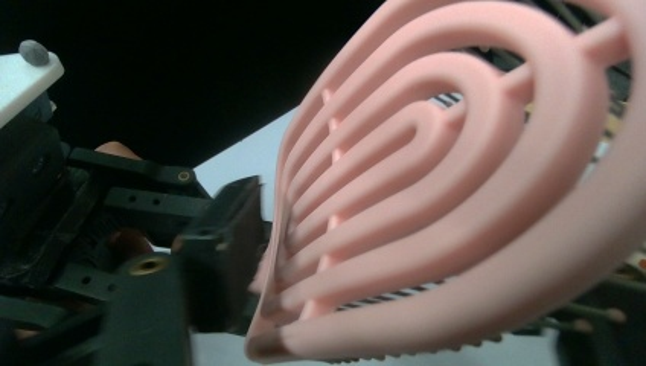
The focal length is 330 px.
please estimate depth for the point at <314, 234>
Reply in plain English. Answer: The point at <314, 234> is at a depth of 8.9 cm.
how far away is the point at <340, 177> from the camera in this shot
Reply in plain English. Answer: In this image, the depth of the point at <340, 177> is roughly 8.2 cm.
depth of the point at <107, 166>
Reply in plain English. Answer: Seen from the camera, the point at <107, 166> lies at a depth of 14.0 cm.
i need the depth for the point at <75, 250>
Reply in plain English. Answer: The point at <75, 250> has a depth from the camera of 12.4 cm.
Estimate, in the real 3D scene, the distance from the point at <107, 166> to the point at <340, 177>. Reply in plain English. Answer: The Euclidean distance from the point at <107, 166> to the point at <340, 177> measures 11.2 cm.
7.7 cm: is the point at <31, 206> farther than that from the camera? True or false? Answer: true
